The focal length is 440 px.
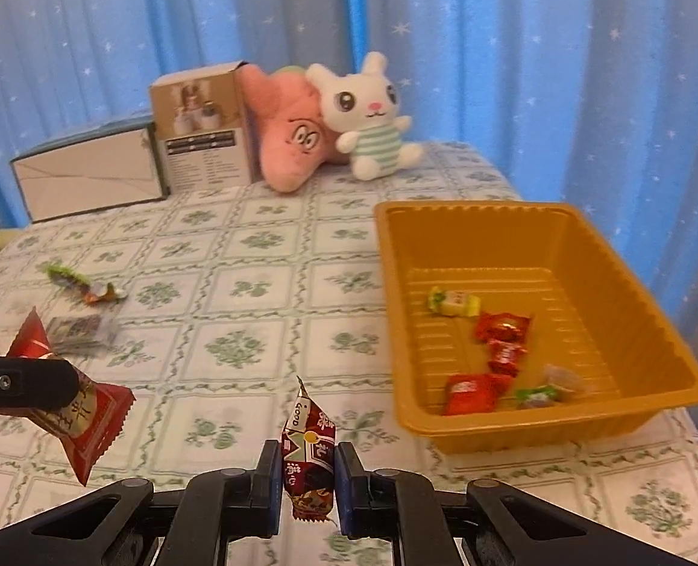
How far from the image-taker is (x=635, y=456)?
0.835ft

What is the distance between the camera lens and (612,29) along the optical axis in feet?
2.055

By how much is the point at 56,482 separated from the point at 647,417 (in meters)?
0.418

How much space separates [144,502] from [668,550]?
0.297 m

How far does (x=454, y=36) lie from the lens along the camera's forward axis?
2.314 feet

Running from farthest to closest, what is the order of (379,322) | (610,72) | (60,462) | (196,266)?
1. (610,72)
2. (196,266)
3. (379,322)
4. (60,462)

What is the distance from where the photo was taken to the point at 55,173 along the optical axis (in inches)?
23.91

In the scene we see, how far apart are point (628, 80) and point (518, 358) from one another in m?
0.683

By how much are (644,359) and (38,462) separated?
468mm

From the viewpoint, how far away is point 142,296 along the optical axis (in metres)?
0.440

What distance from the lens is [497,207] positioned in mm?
429

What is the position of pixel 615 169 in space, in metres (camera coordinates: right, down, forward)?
(0.528, -0.240, 0.766)

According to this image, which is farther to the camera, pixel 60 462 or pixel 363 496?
pixel 60 462

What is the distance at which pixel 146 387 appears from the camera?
33.3 cm

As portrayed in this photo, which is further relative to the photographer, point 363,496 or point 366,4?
point 366,4

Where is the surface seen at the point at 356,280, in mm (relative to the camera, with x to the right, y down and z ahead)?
(7, -2, 439)

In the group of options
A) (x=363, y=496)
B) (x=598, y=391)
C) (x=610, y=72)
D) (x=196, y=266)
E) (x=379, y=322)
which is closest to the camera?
(x=363, y=496)

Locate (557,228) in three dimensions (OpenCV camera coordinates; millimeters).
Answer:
(214, -61, 429)

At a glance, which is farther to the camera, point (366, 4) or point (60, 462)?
point (366, 4)

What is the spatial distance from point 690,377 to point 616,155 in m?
0.676

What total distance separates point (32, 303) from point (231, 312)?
0.897 feet

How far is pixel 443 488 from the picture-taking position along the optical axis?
0.252 meters

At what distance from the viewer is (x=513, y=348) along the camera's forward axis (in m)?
0.326
